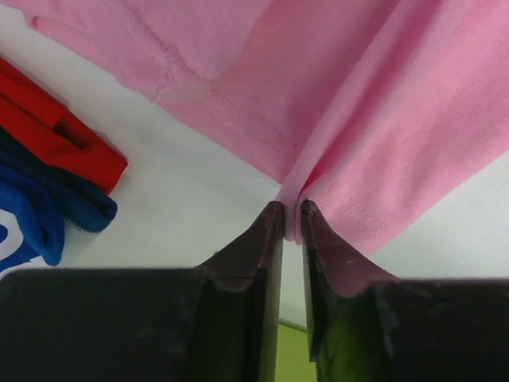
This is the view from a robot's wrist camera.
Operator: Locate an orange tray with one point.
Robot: no orange tray in view
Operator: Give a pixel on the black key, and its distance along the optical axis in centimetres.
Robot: no black key visible
